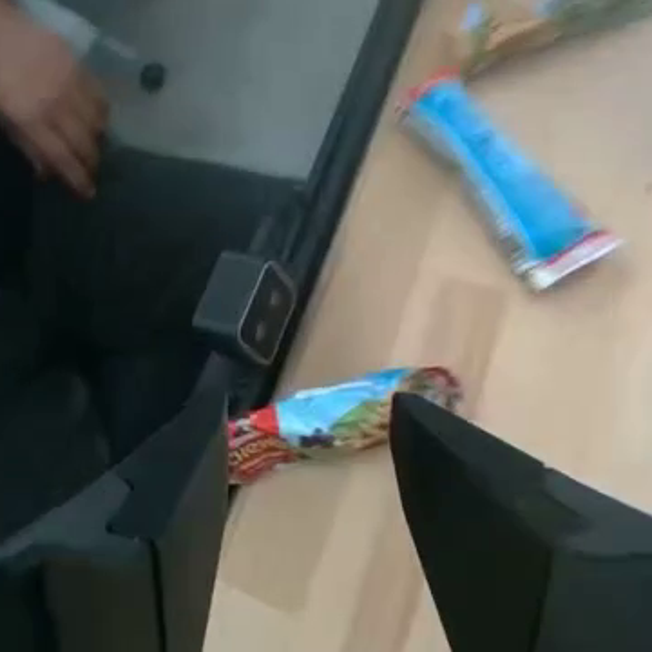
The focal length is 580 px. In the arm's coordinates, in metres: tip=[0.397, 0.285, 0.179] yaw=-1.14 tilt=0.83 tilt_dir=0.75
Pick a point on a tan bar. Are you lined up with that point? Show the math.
Tan bar: pixel (337, 417)
Where the gripper would land if lowered straight down: (412, 512)
Gap right in the picture ≈ -0.025 m
Gap up in the picture ≈ 0.039 m
Picture right, in the arm's axes = (cos(yaw), sin(yaw)) = (cos(-1.14), sin(-1.14)) = (0.418, -0.909)
Picture up, in the arm's axes = (-sin(yaw), cos(yaw)) = (0.909, 0.418)
Move = gap right · picture right + gap up · picture up = -0.025 · (0.418, -0.909) + 0.039 · (0.909, 0.418) = (0.025, 0.039) m
Target = tip + move = (0.397, 0.285) + (0.025, 0.039) = (0.422, 0.324) m
Length of the move = √(0.025² + 0.039²) = 0.046 m
Lined up (within 0.02 m)? 0.046 ≥ 0.02, so no
